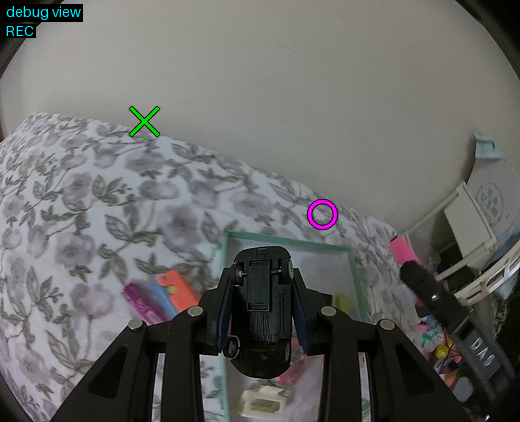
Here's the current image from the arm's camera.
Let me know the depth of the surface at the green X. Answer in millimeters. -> roughly 350 mm
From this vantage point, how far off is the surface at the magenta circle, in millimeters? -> roughly 402 mm
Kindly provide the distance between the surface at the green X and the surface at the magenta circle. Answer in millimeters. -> roughly 442 mm
